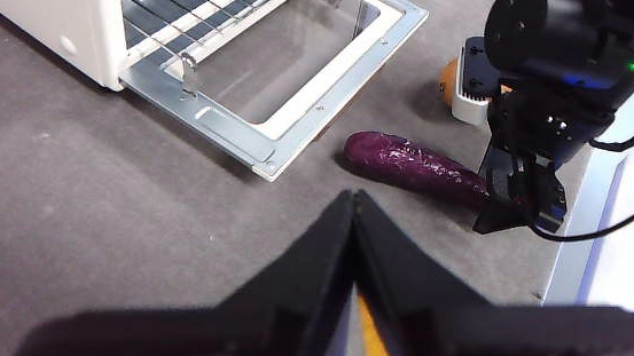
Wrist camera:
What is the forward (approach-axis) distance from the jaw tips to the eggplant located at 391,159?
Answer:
30.6 cm
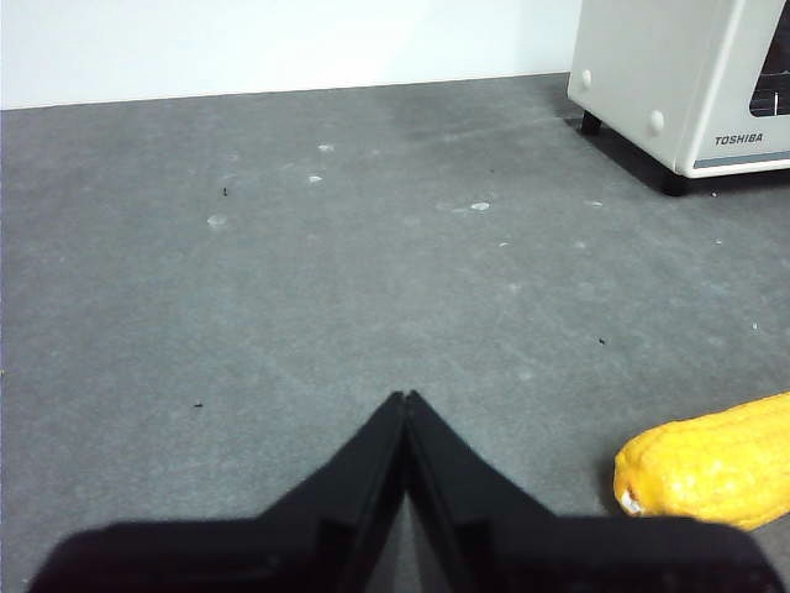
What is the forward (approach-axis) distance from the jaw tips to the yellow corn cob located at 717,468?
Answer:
6.0 cm
